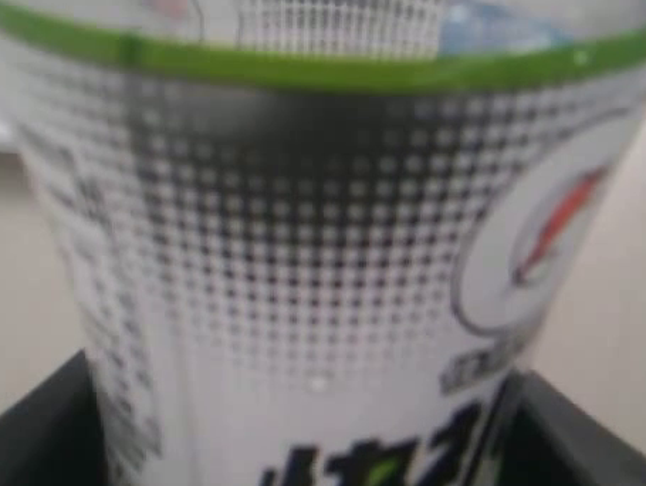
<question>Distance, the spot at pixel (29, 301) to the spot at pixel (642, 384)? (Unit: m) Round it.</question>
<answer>Looks like 0.18 metres.</answer>
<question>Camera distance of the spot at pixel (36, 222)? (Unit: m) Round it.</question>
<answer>The spot at pixel (36, 222) sits about 0.24 metres away.</answer>
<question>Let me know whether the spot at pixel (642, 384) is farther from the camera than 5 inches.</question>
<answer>yes</answer>
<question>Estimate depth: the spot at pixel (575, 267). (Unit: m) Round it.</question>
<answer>About 0.22 metres from the camera.</answer>
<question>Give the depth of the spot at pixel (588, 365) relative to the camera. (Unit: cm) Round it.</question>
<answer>21 centimetres, roughly.</answer>
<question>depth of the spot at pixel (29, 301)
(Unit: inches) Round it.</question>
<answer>Depth: 9 inches.</answer>
